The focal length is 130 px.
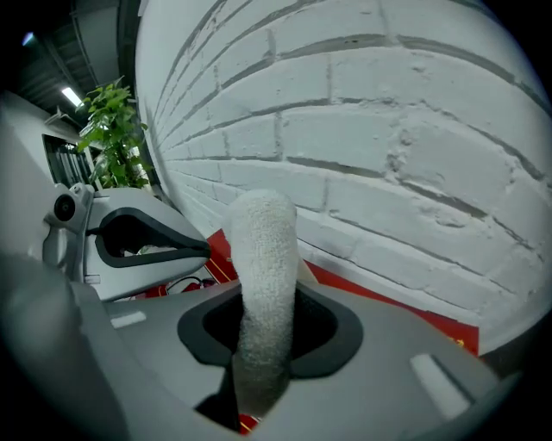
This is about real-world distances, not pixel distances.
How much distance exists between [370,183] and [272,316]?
0.137 meters

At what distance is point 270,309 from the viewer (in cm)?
6.5

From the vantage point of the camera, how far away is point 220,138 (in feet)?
0.726

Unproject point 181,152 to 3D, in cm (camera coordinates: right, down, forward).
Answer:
(-36.1, -24.4, 40.7)

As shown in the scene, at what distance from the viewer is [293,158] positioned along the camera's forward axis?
150 millimetres

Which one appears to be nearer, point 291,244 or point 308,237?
point 291,244

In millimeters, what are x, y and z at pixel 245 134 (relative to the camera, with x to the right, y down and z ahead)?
(-46, -124, 178)

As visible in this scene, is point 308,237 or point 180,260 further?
point 308,237

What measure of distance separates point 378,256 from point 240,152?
25.6 centimetres

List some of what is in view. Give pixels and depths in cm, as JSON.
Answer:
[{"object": "white cloth", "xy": [264, 257], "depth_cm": 7.9}]

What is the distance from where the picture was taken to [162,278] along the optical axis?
7.0 centimetres

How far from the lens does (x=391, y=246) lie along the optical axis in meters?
0.118

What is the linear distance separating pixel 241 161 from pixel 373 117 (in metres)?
0.197

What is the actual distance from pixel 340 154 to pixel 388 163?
46 mm

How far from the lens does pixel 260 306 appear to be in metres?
0.066

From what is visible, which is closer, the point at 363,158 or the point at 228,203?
the point at 363,158

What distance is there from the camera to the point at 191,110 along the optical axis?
0.237 metres

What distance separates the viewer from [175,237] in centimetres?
8.6
